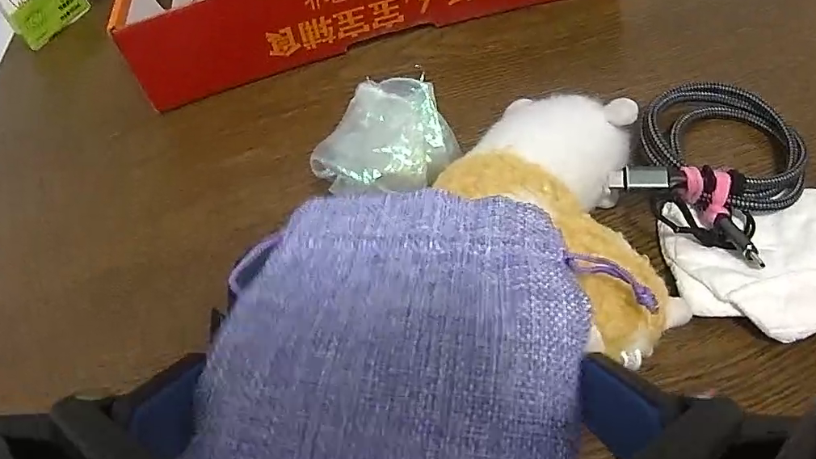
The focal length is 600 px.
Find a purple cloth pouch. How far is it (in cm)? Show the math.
Location: (393, 374)
Endpoints: (207, 364), (580, 365)
Size in pixels = √((580 - 207)² + (365 - 364)²) = 373 px
Actual size ≈ 9.1 cm
Depth = focal length · actual size / size in pixels = 600 · 9.1 / 373 = 14.6 cm
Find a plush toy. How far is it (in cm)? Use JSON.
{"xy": [554, 152], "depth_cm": 23.1}
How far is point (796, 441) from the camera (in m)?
0.07
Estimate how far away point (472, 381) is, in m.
0.13
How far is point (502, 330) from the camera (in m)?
0.14
